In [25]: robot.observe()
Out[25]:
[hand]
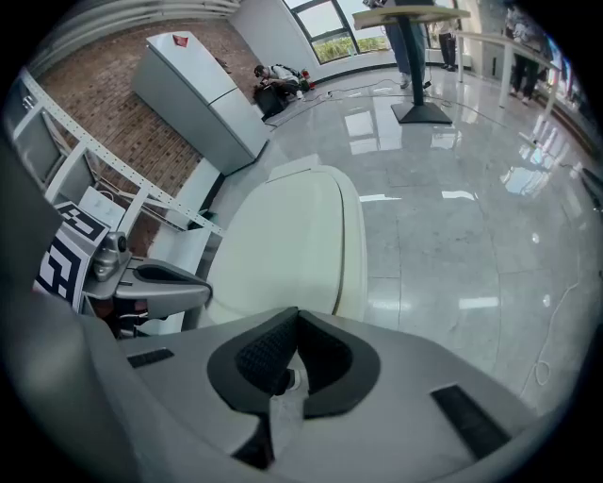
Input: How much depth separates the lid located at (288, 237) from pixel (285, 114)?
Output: 64 inches
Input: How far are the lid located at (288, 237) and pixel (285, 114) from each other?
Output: 101 inches
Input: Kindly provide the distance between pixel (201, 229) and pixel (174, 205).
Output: 10 inches
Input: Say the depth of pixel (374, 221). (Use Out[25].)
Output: 21 inches
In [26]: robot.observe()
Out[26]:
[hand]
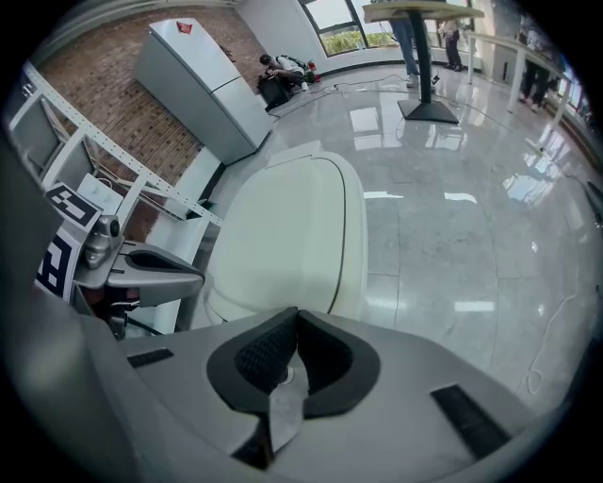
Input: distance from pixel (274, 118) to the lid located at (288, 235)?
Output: 86 inches
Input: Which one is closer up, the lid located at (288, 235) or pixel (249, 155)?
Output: the lid located at (288, 235)
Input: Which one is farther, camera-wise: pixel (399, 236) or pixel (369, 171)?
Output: pixel (369, 171)
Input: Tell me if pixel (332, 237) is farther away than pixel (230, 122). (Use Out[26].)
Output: no
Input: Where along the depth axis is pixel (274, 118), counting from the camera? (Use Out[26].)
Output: 61 inches
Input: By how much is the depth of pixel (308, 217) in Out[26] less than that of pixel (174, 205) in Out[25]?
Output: 19 inches
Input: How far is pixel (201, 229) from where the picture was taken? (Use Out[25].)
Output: 33 inches
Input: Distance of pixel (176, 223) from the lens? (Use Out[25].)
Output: 42 inches
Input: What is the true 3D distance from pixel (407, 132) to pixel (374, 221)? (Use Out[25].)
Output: 28 inches
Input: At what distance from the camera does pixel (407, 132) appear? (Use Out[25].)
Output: 25 inches
